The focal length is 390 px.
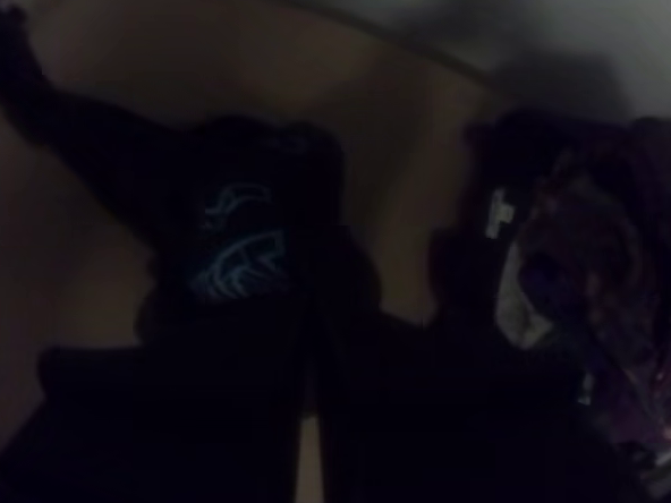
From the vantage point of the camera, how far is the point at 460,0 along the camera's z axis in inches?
18.68

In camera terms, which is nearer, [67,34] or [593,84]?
[67,34]

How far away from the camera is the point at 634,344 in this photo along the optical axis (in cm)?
19.5

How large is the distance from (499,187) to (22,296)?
49.9cm

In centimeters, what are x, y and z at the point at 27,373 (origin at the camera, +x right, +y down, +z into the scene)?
(-32.3, 14.7, 30.6)

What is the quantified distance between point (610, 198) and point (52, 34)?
2.337 ft

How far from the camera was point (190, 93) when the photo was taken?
413 millimetres

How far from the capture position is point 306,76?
438 millimetres

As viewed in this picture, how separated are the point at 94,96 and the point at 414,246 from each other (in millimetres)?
427

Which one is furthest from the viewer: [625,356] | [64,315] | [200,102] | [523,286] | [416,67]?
[416,67]

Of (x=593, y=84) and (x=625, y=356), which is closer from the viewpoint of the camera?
(x=625, y=356)

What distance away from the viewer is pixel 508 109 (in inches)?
18.43

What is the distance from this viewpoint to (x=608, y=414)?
0.244 meters

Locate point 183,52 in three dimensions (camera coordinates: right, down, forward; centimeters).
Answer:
(-19.7, -25.2, 42.7)

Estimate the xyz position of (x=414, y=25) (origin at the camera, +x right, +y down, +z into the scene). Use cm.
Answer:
(13.6, -36.8, 55.6)

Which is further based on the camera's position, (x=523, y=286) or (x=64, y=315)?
(x=64, y=315)

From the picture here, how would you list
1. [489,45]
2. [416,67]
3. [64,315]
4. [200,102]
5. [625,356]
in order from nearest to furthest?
[625,356], [64,315], [200,102], [416,67], [489,45]

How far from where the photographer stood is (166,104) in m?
0.405

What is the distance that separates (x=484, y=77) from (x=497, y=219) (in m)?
0.406

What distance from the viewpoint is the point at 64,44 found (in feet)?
1.340

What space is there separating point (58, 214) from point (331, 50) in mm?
393

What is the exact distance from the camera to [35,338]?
0.318 m

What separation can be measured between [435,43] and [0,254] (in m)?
0.712
